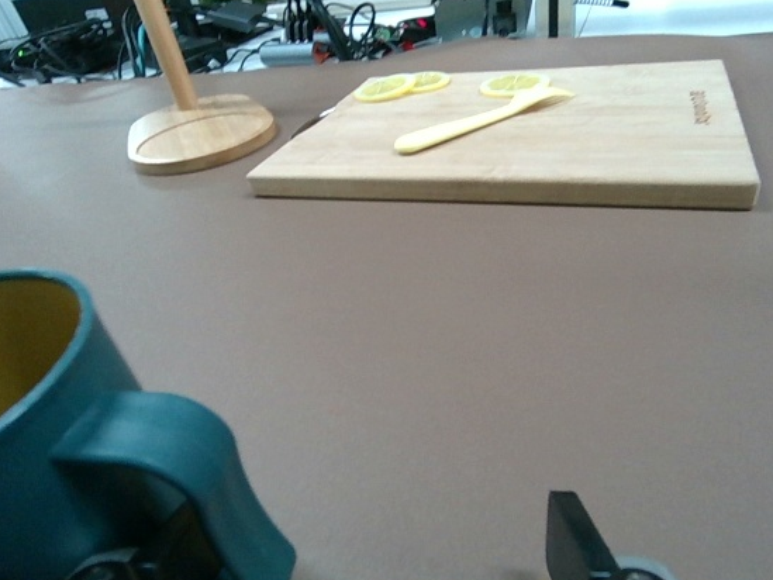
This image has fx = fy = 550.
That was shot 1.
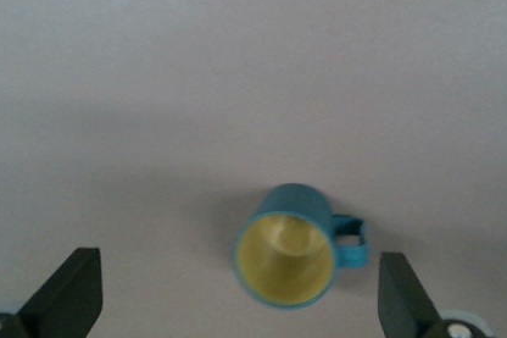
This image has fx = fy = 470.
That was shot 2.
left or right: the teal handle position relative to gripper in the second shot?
right
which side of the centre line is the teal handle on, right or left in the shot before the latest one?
left
